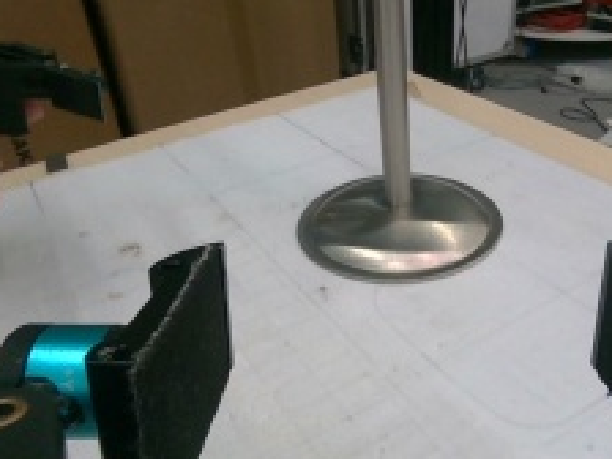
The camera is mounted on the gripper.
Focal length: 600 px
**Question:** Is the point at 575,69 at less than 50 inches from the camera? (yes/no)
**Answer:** no

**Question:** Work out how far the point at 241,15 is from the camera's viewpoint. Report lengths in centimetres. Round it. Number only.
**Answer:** 189

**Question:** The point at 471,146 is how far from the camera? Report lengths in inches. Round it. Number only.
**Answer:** 21

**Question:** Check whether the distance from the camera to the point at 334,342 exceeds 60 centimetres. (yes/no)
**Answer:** no

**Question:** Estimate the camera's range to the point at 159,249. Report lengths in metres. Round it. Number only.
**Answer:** 0.44

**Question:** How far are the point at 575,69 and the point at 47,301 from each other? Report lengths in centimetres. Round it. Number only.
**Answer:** 271

